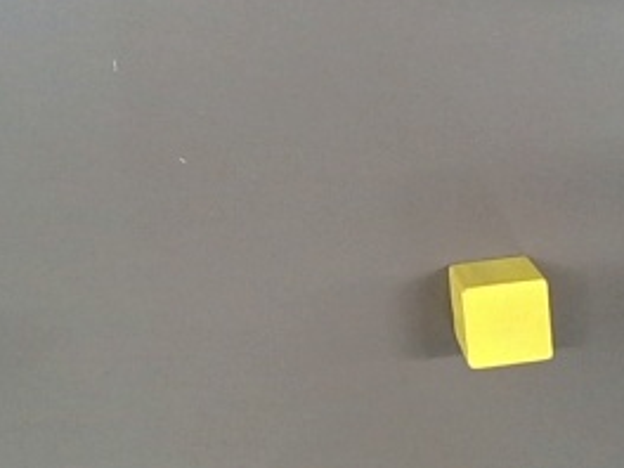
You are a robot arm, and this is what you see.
<question>Compute the depth of the surface at <81, 327> in camera coordinates.</question>
<answer>about 57.9cm</answer>
<question>Give me the depth of the surface at <31, 403>.</question>
<answer>about 59.3cm</answer>
<question>Could you estimate how far the surface at <530, 282> is from the camera?</question>
<answer>about 51.9cm</answer>
<question>Give me the range from the camera to the surface at <343, 306>.</question>
<answer>about 57.5cm</answer>
